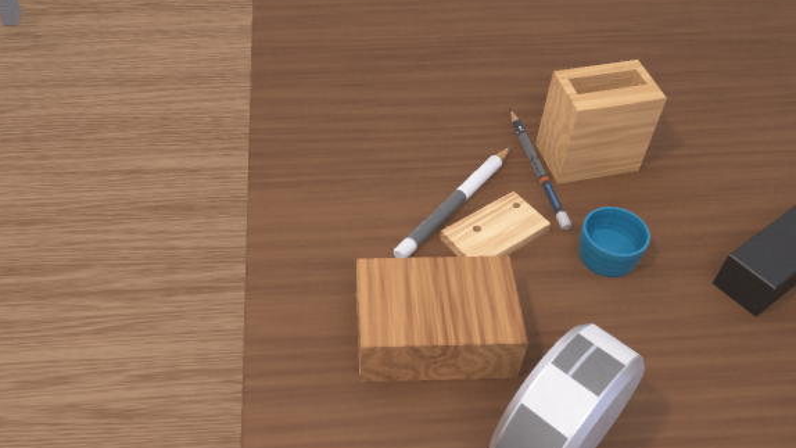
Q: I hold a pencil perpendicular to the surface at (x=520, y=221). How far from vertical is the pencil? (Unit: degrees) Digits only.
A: 0
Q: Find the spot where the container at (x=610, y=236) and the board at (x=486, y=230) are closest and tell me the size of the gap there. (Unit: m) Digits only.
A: 0.020
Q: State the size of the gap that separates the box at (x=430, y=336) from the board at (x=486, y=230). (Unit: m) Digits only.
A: 0.015
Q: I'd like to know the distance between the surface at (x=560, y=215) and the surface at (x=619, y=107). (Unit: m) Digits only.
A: 0.078
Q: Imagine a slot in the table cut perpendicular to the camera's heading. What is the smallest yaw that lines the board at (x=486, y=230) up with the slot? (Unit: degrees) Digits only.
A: 37
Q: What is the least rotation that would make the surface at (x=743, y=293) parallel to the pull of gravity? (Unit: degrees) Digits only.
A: 0
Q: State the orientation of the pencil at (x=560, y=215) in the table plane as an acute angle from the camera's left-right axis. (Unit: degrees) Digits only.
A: 77
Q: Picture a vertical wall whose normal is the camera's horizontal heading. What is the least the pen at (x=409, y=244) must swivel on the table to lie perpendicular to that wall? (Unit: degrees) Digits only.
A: 34
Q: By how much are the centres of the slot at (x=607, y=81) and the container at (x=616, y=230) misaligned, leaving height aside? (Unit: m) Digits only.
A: 0.093
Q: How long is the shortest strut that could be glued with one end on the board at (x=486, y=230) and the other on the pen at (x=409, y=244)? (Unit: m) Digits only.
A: 0.005
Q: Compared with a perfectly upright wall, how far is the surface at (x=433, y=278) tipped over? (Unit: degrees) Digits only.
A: 90
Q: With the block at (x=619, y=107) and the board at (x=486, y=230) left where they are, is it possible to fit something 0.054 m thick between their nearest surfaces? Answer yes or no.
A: No
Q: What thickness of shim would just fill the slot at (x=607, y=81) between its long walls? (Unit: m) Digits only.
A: 0.016
